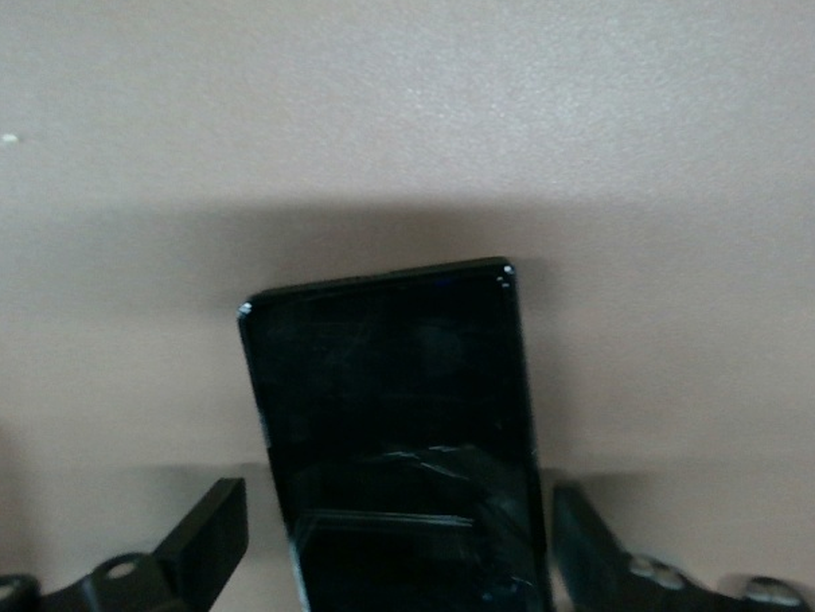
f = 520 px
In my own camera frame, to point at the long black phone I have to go up.
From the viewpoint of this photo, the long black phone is 5 inches away.
